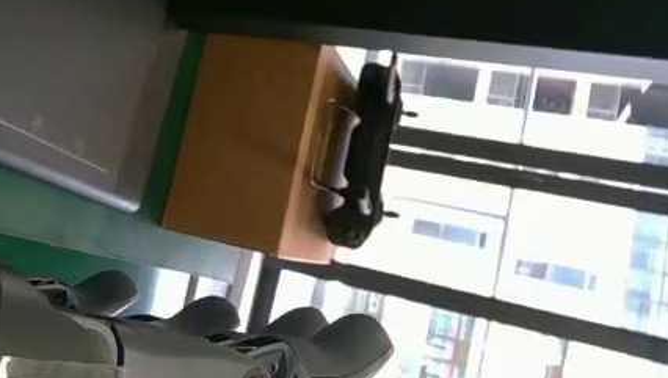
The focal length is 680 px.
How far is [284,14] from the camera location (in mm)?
476

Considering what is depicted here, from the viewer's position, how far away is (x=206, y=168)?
0.637 meters

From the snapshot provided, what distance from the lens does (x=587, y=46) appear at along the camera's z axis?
1.404 feet

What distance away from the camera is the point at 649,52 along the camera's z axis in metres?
0.420

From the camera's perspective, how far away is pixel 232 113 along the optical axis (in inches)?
25.14

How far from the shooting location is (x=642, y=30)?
1.388ft

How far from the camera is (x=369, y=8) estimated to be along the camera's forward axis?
463 millimetres

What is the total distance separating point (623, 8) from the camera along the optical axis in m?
0.428

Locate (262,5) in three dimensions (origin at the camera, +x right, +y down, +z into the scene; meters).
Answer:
(-0.052, -0.133, 0.481)

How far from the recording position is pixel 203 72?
0.648m
